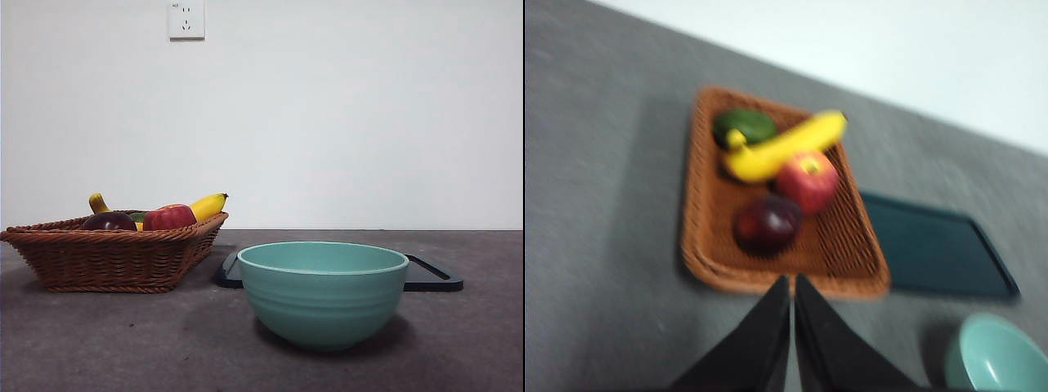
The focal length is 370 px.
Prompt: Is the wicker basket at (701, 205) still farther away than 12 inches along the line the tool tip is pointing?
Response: No.

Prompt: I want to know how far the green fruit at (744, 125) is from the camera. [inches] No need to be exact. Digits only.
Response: 17

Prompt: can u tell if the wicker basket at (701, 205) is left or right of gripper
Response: left

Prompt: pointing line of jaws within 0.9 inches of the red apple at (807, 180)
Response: No.

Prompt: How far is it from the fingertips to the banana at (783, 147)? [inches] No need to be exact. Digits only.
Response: 13

